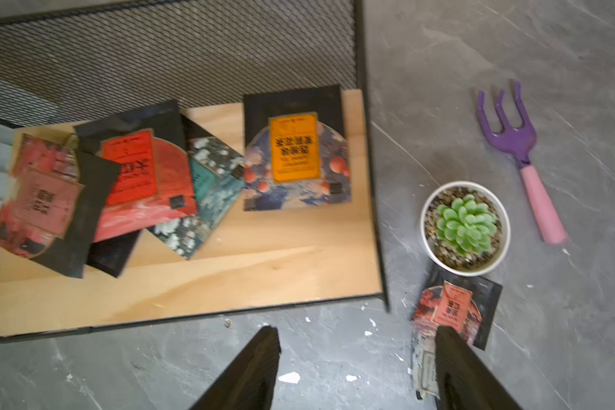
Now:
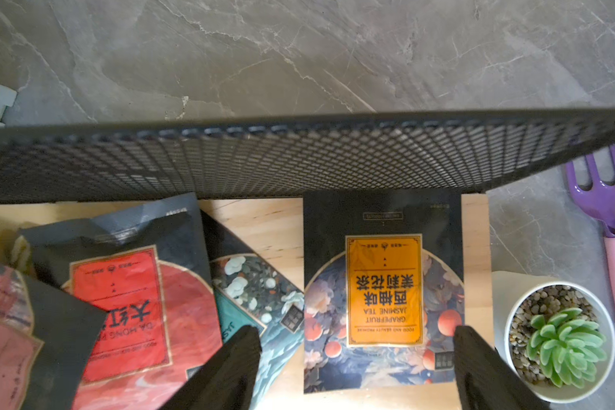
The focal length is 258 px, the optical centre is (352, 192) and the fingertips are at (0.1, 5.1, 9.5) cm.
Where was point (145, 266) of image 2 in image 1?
[145, 139]
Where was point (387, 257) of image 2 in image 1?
[295, 126]
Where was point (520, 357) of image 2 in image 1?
[439, 247]
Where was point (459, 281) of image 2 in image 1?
[343, 139]
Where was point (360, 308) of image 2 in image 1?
[279, 157]
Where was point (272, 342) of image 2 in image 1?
[224, 186]
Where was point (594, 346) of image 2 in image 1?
[485, 221]
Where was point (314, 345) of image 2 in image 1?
[251, 185]
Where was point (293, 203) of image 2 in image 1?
[237, 106]
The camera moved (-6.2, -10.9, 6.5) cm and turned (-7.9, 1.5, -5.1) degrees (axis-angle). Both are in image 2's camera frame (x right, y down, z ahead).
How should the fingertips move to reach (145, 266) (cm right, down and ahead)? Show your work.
In image 1: (145, 139)
Lens distortion: small
With the camera's turn undone = (145, 139) rotated by (7.9, -1.5, 5.1) degrees = (132, 79)
Shift in y = 79 - 266 = -187 px
Pixels from centre = 79 - 192 = -113 px
Depth = (focal length × move down - pixels from centre × move ahead) / shift = (258 × (-10.9) - (-113) × 6.5) / (-187) = (-2812.2 - (-734.5)) / (-187) = -2077.7 / (-187) = 11.1 cm
Right of the camera ≈ -9.0 cm
Down from the camera ≈ 3.0 cm
Offset = (right, down, depth) - fingertips = (-9.0, 3.0, 11.1) - (0.1, 5.1, 9.5) = (-9.1, -2.1, 1.6) cm
Between the fingers? no
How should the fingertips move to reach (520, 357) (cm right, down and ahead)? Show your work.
In image 1: (439, 247)
Lens distortion: small
With the camera's turn undone = (439, 247) rotated by (7.9, -1.5, 5.1) degrees = (426, 217)
Shift in y = 217 - 357 = -140 px
Pixels from centre = 217 - 192 = 25 px
Depth = (focal length × move down - pixels from centre × move ahead) / shift = (258 × (-10.9) - 25 × 6.5) / (-140) = (-2812.2 - 162.5) / (-140) = -2974.7 / (-140) = 21.2 cm
Right of the camera ≈ 13.8 cm
Down from the camera ≈ 12.7 cm
Offset = (right, down, depth) - fingertips = (13.8, 12.7, 21.2) - (0.1, 5.1, 9.5) = (13.7, 7.6, 11.7) cm
Between the fingers? no
